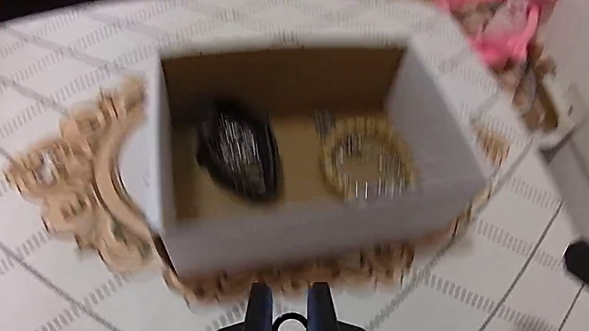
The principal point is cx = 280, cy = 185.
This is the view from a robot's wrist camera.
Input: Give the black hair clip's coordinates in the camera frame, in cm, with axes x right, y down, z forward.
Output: -3.1, -2.7, 25.6
